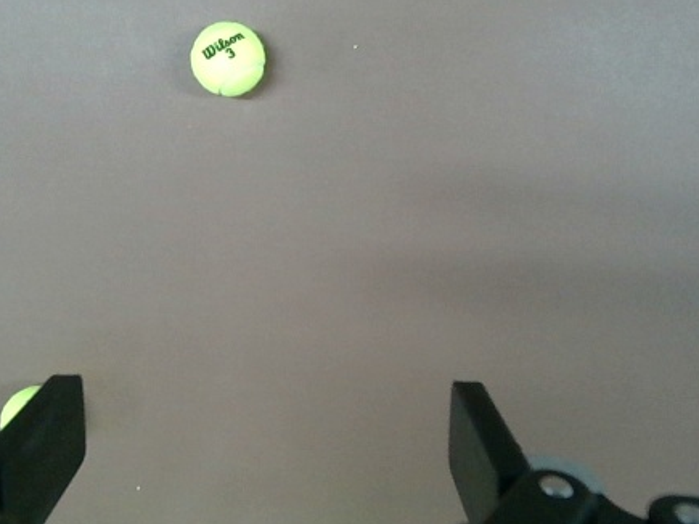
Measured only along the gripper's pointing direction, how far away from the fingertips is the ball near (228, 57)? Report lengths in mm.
402 mm
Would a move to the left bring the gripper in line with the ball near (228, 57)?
yep
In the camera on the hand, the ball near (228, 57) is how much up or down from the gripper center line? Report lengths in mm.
137 mm up
